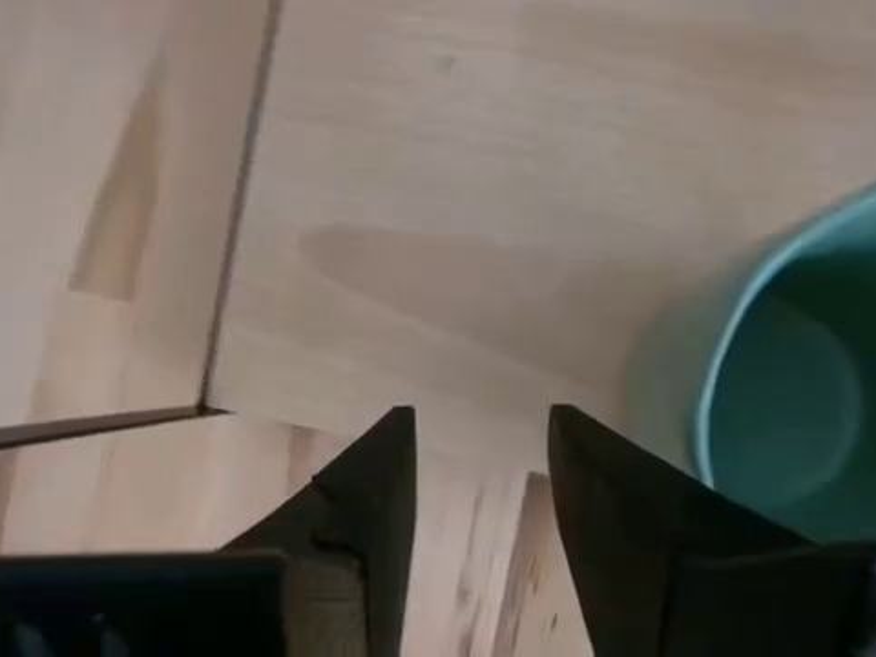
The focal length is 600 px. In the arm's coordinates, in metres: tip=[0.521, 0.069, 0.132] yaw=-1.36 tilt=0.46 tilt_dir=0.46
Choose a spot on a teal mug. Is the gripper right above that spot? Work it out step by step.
Teal mug: at (860, 347)
Spot straight below the gripper: (495, 411)
Gap right in the picture: about 0.111 m
Gap up in the picture: about 0.021 m
Picture right, in the arm's axes = (cos(yaw), sin(yaw)) = (cos(-1.36), sin(-1.36)) = (0.209, -0.978)
Picture up, in the arm's axes = (-sin(yaw), cos(yaw)) = (0.978, 0.209)
Move = gap right * picture right + gap up * picture up = 0.111 * (0.209, -0.978) + 0.021 * (0.978, 0.209) = (0.044, -0.104) m
New position = tip + move = (0.521, 0.069) + (0.044, -0.104) = (0.565, -0.035) m
Distance to move = sqrt(0.044^2 + (-0.104)^2) = 0.113 m
Lined up (within 0.02 m)? 0.113 >= 0.02, so no
